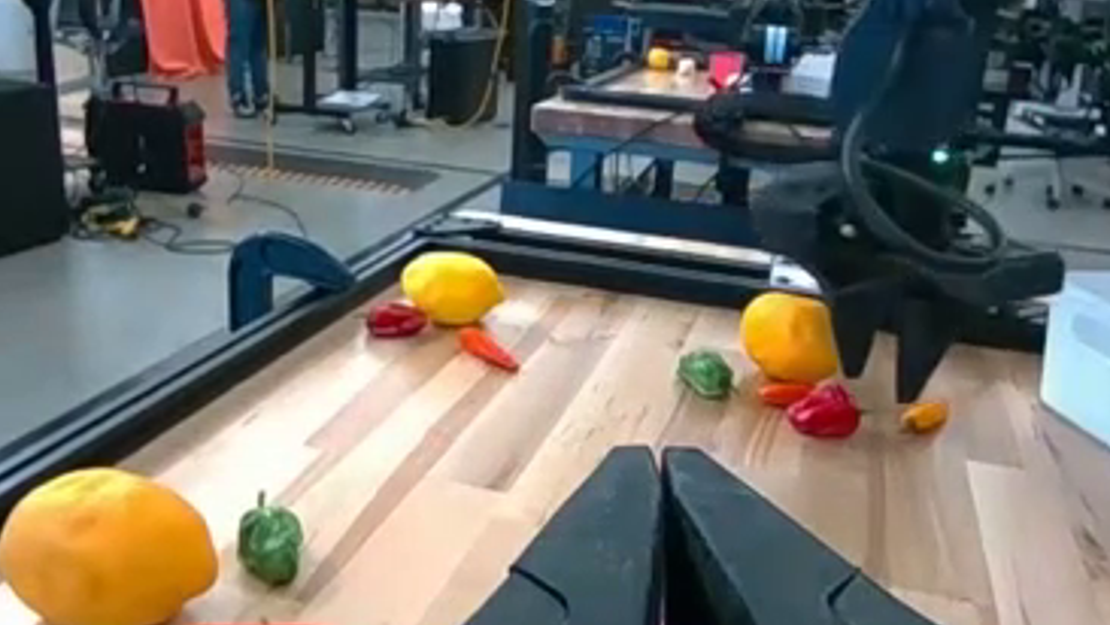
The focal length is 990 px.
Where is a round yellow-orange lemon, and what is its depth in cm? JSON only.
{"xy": [107, 559], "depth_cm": 34.0}
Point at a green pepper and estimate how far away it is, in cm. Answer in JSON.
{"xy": [271, 526], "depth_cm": 39.8}
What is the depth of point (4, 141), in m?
3.417
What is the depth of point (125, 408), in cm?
49.1
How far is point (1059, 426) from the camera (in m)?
0.591
